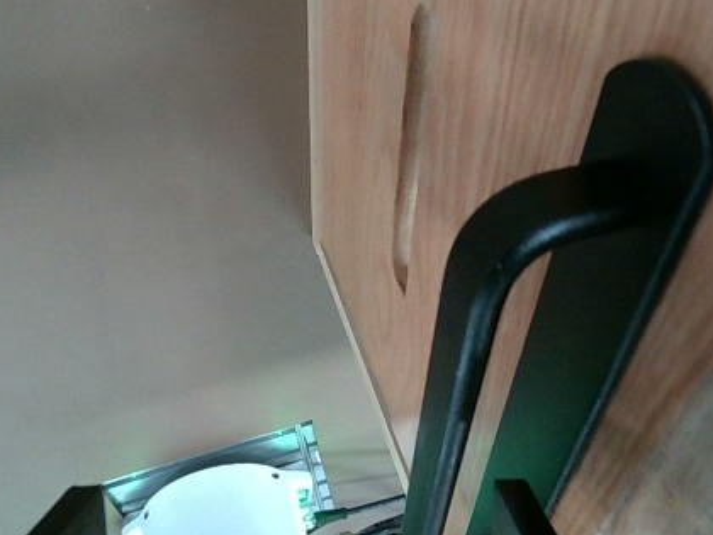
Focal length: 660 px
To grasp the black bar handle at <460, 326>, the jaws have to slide right.
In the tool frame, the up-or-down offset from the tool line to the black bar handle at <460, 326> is 4 cm up.
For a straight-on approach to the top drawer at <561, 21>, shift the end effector 6 cm to the right and 10 cm up.
